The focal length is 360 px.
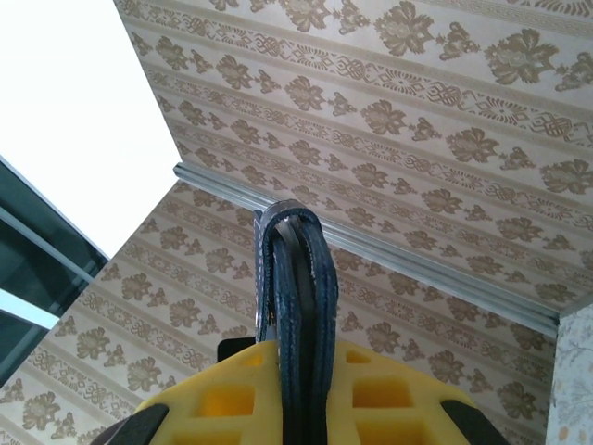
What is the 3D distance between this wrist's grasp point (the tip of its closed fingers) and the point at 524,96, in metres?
0.482

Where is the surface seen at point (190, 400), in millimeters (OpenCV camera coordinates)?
(-19, 32, 64)

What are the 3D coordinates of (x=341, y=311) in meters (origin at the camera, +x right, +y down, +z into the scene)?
(0.092, 0.196, 0.792)

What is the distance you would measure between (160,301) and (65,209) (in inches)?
12.24

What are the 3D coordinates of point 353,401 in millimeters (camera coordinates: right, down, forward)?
(10, 33, 65)

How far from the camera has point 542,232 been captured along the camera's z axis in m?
0.598

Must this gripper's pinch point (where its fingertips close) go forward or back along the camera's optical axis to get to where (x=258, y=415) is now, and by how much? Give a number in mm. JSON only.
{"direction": "back", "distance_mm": 34}

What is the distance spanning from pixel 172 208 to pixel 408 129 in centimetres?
64.2

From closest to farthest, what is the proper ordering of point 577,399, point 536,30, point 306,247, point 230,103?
point 306,247 < point 536,30 < point 577,399 < point 230,103

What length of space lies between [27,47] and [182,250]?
48.9 cm

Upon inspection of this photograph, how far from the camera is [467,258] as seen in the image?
29.41 inches

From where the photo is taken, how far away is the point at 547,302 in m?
0.740

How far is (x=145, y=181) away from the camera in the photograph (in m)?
0.957

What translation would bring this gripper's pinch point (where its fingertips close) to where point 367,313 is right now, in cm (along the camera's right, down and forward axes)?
(14.7, 16.4, 69.5)

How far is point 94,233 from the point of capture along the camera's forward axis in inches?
36.57

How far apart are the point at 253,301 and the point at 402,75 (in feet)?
1.802

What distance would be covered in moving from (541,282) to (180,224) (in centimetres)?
81.4

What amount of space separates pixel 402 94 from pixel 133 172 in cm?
69.9

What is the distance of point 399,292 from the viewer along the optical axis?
2.661ft

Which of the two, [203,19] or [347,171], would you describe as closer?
[203,19]

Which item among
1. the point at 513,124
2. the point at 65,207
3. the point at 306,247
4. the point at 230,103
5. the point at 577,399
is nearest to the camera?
the point at 306,247

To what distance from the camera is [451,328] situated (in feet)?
2.513

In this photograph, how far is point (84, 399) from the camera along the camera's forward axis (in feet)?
2.322

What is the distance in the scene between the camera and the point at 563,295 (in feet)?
2.291

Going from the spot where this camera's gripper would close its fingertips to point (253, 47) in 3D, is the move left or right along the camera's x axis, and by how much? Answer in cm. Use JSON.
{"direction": "left", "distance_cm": 7.5}

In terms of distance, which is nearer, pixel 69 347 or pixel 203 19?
pixel 203 19

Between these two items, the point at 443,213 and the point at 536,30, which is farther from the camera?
the point at 443,213
